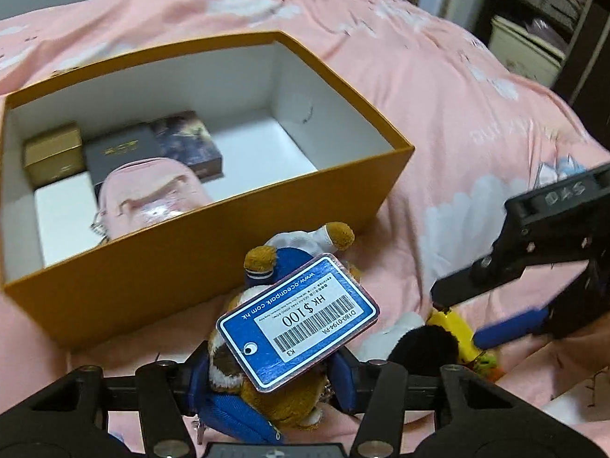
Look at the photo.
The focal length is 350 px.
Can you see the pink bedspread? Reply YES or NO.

YES.

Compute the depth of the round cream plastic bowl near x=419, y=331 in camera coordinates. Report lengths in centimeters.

Not in this picture.

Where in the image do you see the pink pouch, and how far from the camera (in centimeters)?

x=152, y=201, 24.2 cm

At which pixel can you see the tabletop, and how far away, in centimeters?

Not in this picture.

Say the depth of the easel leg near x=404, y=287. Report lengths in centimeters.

No easel leg in view.

